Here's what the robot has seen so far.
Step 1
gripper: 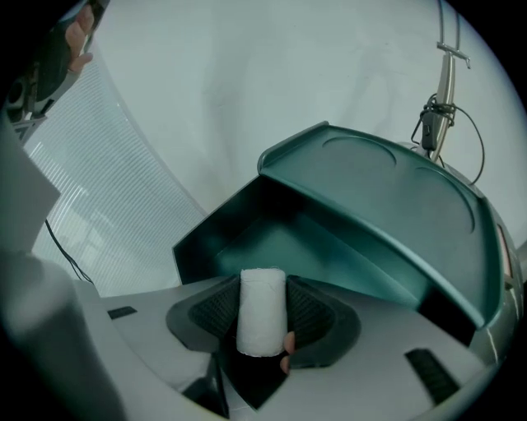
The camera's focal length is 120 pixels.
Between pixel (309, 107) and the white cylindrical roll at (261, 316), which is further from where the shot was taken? pixel (309, 107)
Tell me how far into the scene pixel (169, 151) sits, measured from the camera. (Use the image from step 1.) approximately 23.2 in
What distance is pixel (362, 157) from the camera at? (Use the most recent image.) approximately 4.1 in
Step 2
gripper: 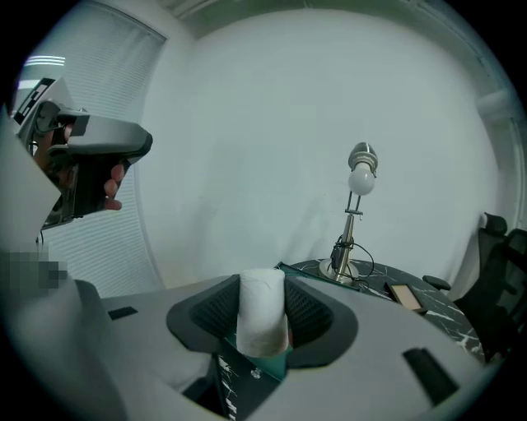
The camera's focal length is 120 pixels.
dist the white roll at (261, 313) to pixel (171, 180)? approximately 38.6 in
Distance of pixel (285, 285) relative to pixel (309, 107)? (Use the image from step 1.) approximately 20.9 in
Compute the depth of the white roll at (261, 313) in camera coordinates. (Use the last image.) approximately 3.2 in
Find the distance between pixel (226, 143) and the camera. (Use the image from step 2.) approximately 26.2 in
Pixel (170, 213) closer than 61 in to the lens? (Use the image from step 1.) yes
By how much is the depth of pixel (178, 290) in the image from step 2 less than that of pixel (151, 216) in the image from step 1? 21.1 in
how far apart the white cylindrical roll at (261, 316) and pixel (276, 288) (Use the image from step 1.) approximately 1.0 in
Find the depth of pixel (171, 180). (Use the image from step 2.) approximately 29.5 in
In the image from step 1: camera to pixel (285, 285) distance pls approximately 3.6 in
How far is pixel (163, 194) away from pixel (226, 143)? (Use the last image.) approximately 21.2 in
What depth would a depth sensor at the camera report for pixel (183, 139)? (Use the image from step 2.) approximately 28.6 in
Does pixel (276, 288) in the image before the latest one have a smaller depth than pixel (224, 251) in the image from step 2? yes
